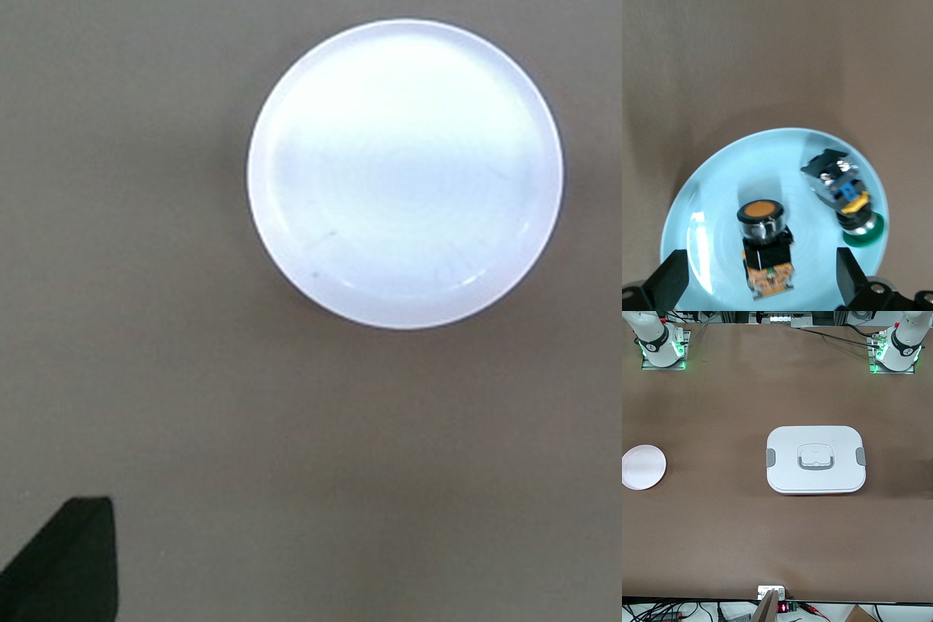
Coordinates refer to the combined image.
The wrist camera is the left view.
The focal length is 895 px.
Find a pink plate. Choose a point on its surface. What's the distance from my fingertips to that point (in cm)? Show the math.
Where the fingertips would meet: at (385, 524), depth ≈ 16.4 cm
Pink plate: at (401, 171), depth ≈ 53.9 cm
Forward = object depth - fingertip depth = 53.9 - 16.4 = 37.5 cm
Right of the fingertips ≈ -1.4 cm
Down from the fingertips ≈ -7.6 cm
Total distance = √(forward² + right² + down²) = √(37.5² + (-1.4)² + (-7.6)²) = 38.3 cm
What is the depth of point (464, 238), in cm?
55.0
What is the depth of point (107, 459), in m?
0.569
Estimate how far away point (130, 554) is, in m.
0.583
